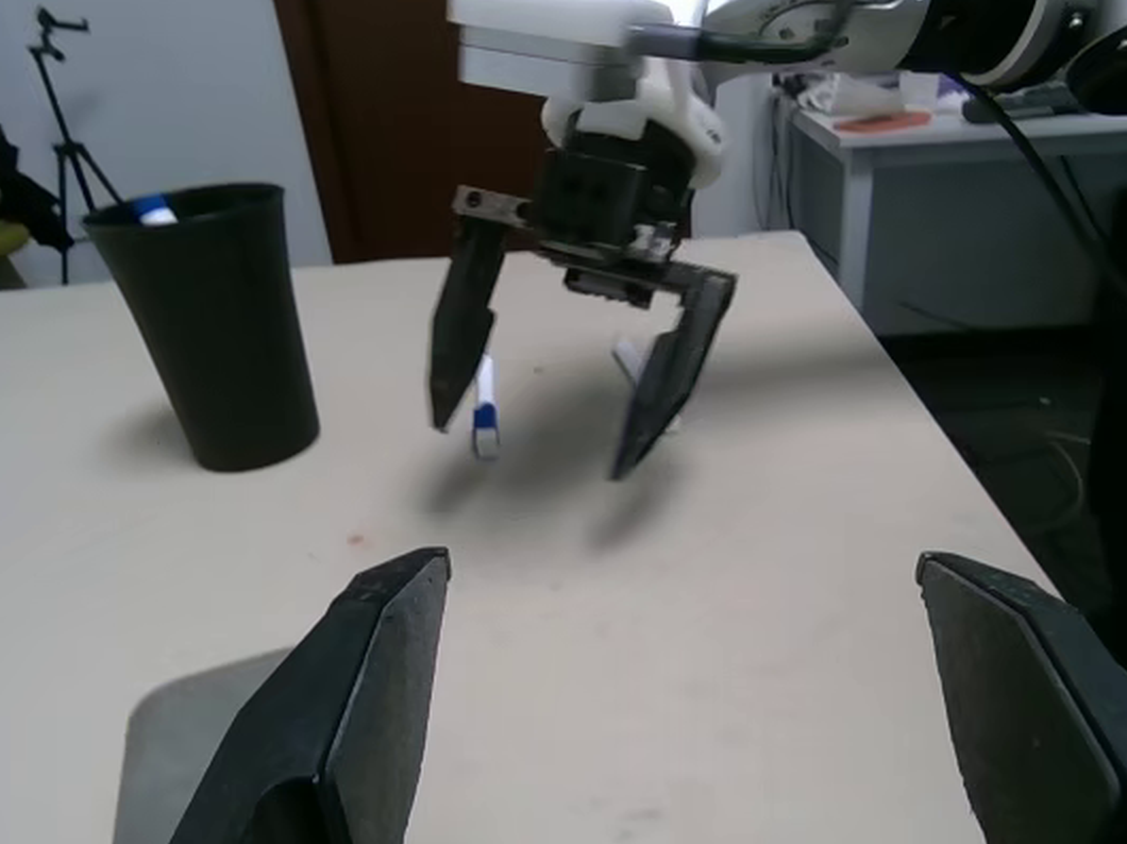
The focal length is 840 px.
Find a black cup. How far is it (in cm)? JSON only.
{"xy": [203, 277], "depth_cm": 33.6}
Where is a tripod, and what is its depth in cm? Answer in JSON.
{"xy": [71, 154], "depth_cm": 205.8}
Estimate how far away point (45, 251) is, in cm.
207.1
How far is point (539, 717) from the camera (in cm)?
24.1
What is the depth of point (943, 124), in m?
1.255
